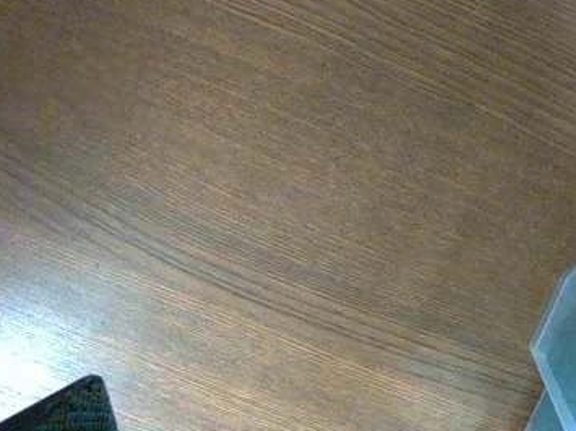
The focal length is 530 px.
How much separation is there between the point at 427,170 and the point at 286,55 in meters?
0.109

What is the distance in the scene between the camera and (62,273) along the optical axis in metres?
0.362

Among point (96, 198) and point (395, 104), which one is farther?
point (96, 198)

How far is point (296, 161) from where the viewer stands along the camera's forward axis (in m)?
0.326

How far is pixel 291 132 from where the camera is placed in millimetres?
324

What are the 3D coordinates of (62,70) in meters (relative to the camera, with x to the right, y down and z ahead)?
(-0.134, -0.088, 0.342)

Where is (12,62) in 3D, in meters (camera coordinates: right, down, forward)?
(-0.164, -0.093, 0.346)

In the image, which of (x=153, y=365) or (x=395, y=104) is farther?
(x=153, y=365)

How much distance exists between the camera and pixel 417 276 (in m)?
0.324

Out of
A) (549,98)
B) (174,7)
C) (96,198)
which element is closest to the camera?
(549,98)

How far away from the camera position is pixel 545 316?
314 mm

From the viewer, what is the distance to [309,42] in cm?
31.5

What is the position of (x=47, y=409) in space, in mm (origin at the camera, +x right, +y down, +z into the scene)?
(-35, 29, 85)

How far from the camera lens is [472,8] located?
0.296 meters

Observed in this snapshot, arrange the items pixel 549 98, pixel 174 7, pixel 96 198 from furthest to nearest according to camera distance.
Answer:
pixel 96 198 > pixel 174 7 > pixel 549 98

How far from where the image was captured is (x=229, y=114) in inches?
12.96

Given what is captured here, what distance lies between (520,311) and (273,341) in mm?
159

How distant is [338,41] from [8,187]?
22.4 centimetres

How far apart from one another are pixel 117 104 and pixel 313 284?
0.163 m

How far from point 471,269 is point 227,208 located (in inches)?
6.18

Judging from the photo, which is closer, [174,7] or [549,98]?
[549,98]

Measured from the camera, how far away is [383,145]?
1.037ft
